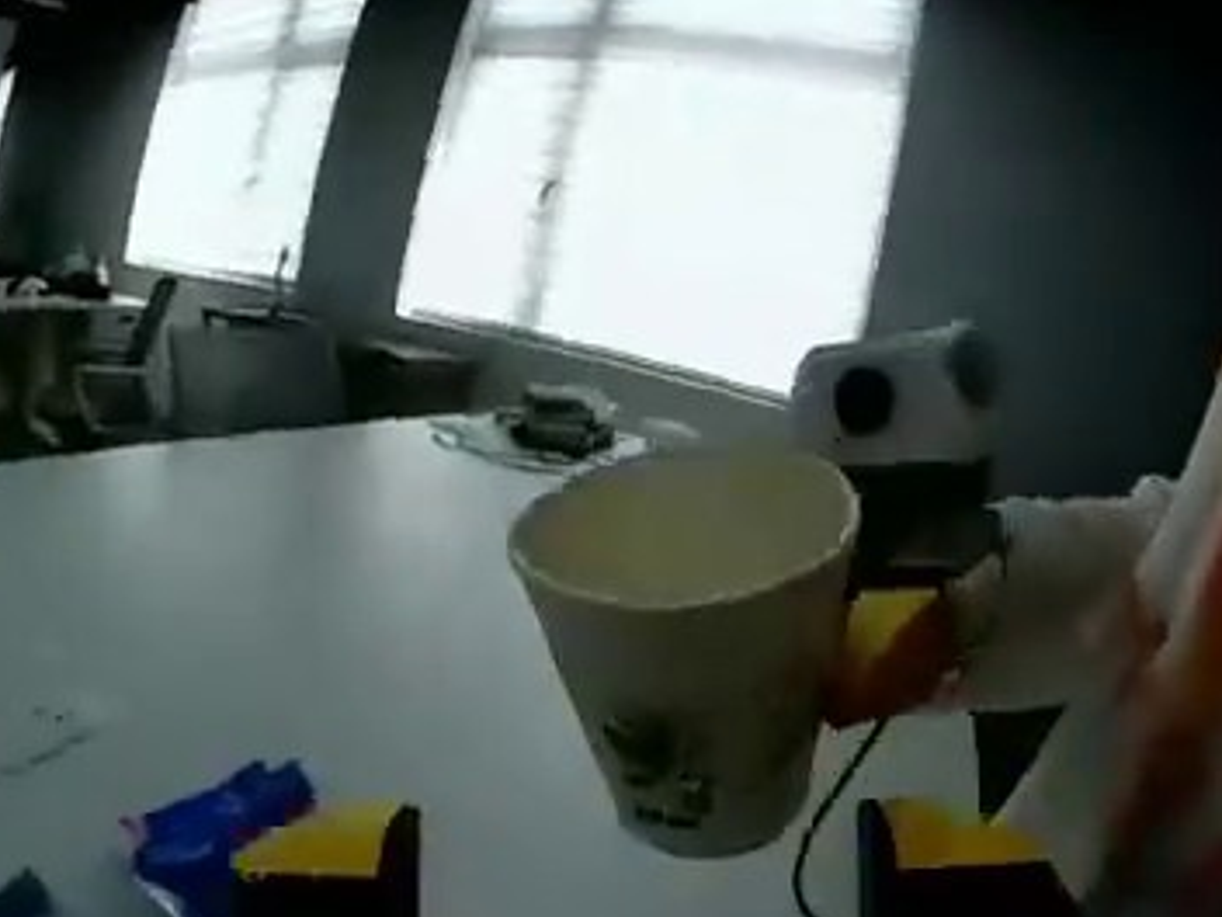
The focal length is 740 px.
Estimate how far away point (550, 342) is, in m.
2.56
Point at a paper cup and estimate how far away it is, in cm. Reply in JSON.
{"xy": [682, 578], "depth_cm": 17.0}
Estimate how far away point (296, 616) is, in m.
0.61
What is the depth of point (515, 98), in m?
2.51
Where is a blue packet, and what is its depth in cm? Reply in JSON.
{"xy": [189, 838], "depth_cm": 29.9}
